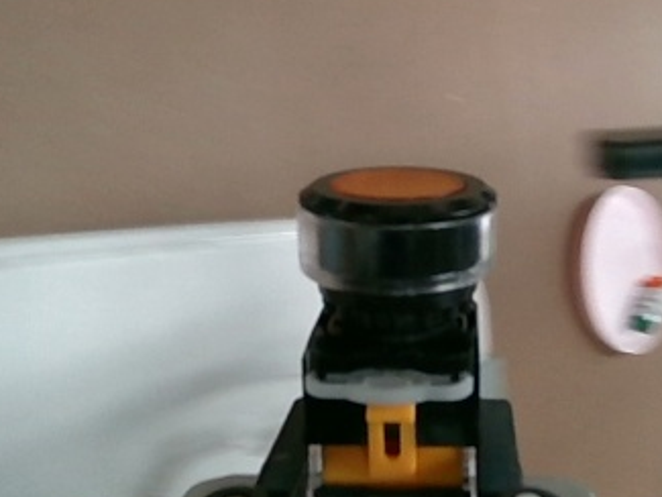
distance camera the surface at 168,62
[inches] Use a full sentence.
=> From the viewpoint of this photo, the surface at 168,62 is 20.2 in away.
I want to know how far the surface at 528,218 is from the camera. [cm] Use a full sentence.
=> The surface at 528,218 sits 74.8 cm from the camera.
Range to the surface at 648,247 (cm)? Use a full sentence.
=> Looking through the camera, the surface at 648,247 is about 87.8 cm away.
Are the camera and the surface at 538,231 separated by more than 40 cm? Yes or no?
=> yes
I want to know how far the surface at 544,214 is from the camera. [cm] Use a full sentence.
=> The camera is separated from the surface at 544,214 by 76.6 cm.
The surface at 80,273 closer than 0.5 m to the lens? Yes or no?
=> yes
